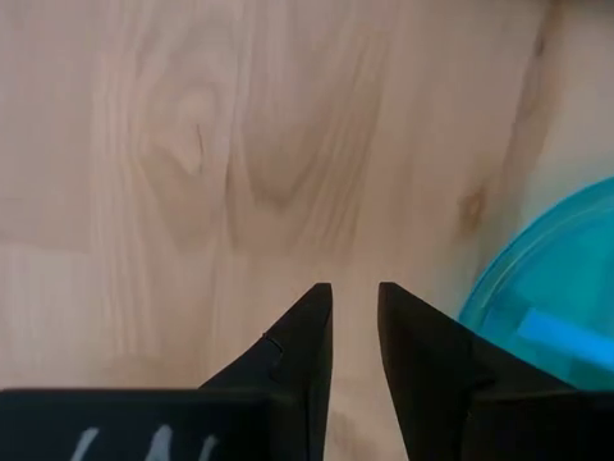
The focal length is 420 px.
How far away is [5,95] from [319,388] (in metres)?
0.134

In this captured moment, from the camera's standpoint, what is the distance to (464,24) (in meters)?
0.130

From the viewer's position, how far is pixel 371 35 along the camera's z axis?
13.0 cm

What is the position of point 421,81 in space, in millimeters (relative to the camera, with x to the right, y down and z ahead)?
(37, -48, 133)

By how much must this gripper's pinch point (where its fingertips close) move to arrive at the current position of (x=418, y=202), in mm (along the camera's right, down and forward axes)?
(26, -30, 33)

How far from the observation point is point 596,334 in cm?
15.2

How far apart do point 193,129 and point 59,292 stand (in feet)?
0.245

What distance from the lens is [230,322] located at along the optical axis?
0.490 ft

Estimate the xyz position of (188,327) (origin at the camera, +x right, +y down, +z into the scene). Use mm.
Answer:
(-43, 35, 150)

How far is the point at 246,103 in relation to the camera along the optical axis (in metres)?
0.134

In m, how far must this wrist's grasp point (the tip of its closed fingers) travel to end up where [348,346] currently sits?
0.049

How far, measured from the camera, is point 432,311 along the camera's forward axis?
8.5 centimetres

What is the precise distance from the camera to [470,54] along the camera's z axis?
5.19 inches

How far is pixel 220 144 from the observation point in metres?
0.136

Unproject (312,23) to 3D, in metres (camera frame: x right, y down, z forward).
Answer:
(0.002, -0.064, 0.129)

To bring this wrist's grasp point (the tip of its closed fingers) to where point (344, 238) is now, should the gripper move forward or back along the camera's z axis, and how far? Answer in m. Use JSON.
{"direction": "forward", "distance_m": 0.035}

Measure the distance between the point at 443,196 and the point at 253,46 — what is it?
0.260 ft

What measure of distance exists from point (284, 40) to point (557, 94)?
0.299 ft

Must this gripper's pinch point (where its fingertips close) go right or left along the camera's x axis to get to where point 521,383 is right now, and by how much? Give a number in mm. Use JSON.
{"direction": "right", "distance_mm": 18}

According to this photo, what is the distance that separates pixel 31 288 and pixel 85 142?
0.182 ft

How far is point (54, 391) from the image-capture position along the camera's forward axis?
0.035 m

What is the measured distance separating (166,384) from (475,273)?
0.121 m
